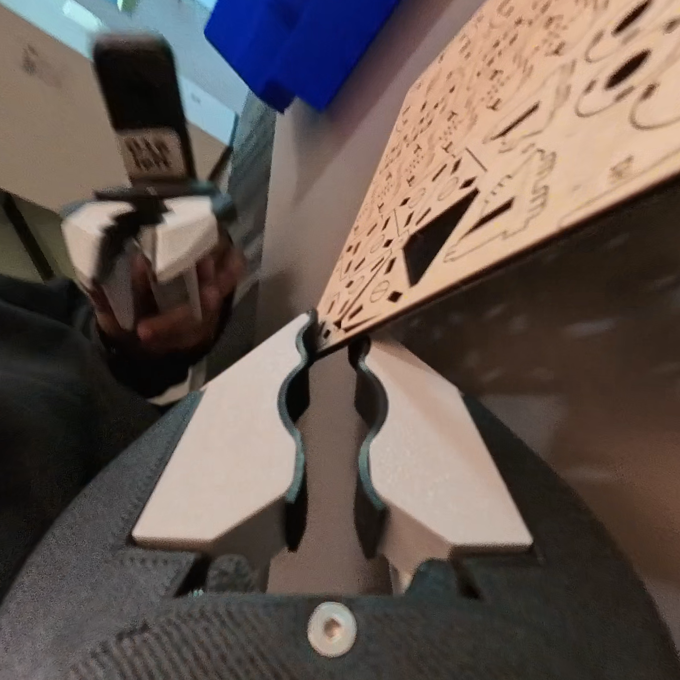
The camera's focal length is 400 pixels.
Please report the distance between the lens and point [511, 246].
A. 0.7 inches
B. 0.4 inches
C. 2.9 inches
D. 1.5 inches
C
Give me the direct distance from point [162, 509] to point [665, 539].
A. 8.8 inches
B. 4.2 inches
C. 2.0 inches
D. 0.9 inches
B
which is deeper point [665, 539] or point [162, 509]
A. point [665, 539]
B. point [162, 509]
A
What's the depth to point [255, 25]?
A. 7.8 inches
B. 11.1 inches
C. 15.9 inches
B
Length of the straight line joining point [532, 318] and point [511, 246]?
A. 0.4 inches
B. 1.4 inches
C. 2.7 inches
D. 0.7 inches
C
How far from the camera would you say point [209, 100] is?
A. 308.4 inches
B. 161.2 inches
B
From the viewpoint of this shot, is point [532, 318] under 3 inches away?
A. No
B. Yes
A
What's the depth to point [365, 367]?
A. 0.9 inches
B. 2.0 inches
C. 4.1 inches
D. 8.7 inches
C
